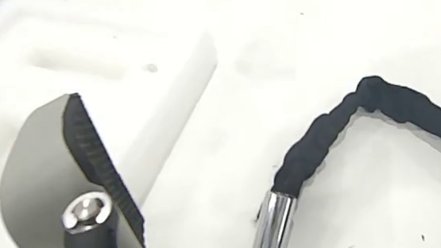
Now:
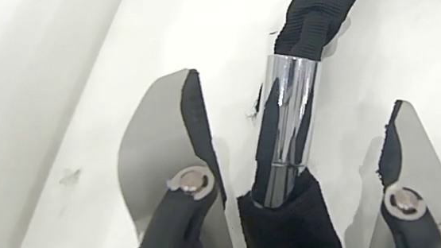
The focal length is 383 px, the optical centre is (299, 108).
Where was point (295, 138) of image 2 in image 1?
[275, 241]
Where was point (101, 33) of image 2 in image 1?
[167, 153]
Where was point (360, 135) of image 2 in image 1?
[320, 242]
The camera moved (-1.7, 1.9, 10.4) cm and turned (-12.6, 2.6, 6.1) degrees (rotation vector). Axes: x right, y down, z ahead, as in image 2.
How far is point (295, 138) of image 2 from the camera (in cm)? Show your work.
In image 1: (275, 241)
Lens distortion: small
Without the rotation = (275, 241) rotated by (12.6, -2.6, -6.1) degrees = (268, 155)
Disparity in x = 268 - 295 = -27 px
Pixels from centre = 268 - 299 = -31 px
Depth = (focal length × move right - pixels from centre × move ahead) / disparity = (383 × (-1.7) - (-31) × 10.4) / (-27) = (-651.1 - (-322.4)) / (-27) = -328.7 / (-27) = 12.2 cm
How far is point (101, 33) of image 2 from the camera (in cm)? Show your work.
In image 1: (167, 153)
Lens distortion: small
Without the rotation = (167, 153) rotated by (12.6, -2.6, -6.1) degrees = (149, 84)
Disparity in y = 84 - 33 = 51 px
Pixels from centre = 84 - 108 = -24 px
Depth = (focal length × move down - pixels from centre × move ahead) / disparity = (383 × 1.9 - (-24) × 10.4) / 51 = (727.7 - (-249.6)) / 51 = 977.3 / 51 = 19.2 cm
